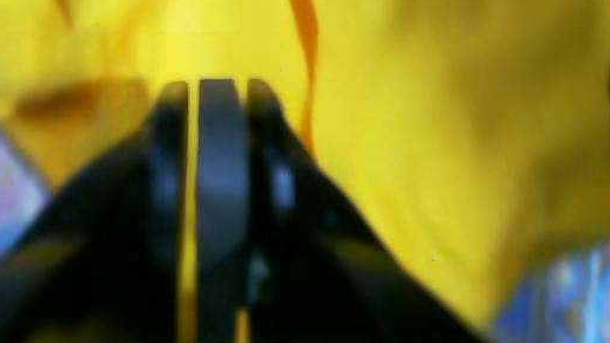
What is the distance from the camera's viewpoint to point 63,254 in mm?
74

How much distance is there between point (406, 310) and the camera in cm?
7.2

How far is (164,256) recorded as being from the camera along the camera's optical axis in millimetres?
93

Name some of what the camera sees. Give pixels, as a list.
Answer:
- T-shirt [393, 4]

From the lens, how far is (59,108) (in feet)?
0.566

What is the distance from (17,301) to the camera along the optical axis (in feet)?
0.216

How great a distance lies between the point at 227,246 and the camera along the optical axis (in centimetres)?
9.6

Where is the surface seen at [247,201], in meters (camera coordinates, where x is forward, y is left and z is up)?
(0.096, 0.009, -0.004)

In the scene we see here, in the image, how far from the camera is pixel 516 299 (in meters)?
0.259

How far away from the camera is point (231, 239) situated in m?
0.095

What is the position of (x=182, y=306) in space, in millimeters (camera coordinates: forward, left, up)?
(97, 19, -21)
